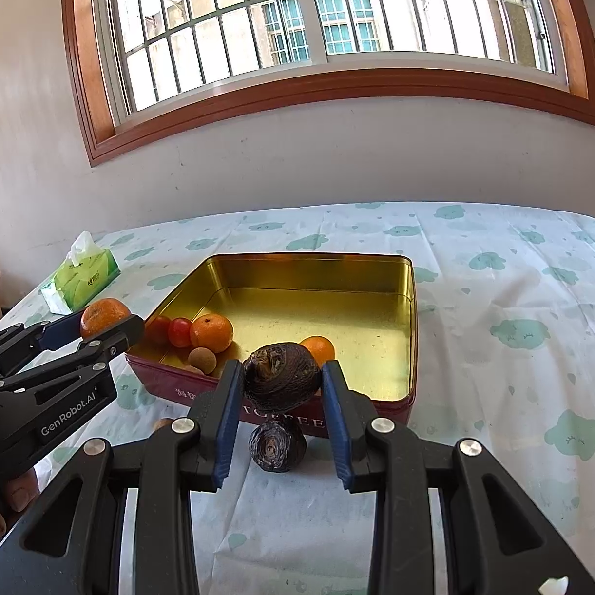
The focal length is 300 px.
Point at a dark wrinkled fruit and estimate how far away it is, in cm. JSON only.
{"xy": [282, 375], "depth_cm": 11.5}
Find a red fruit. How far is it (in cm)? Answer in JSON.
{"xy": [180, 327], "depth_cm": 29.2}
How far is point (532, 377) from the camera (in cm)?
18.1
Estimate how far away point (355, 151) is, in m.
0.618
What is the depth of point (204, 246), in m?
0.528
